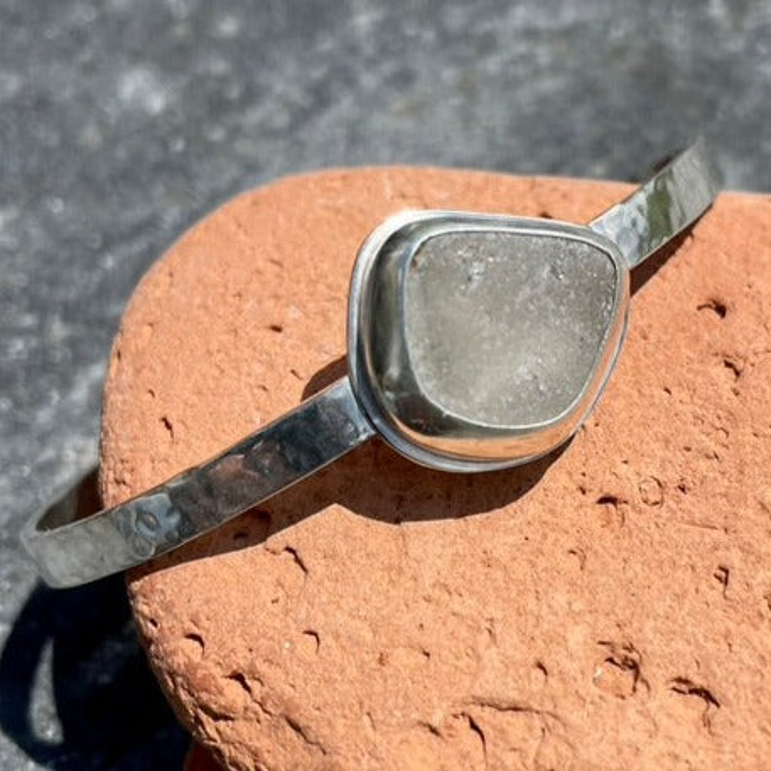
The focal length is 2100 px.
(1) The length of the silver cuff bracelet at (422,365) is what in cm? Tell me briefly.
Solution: Best guess, 5.9 centimetres.
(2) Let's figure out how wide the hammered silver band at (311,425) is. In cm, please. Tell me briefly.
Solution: About 0.5 centimetres.
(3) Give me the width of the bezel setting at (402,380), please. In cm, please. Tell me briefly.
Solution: Close to 2.1 centimetres.
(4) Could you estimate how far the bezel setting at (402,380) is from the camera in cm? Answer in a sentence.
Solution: It's roughly 15.7 centimetres from the lens.
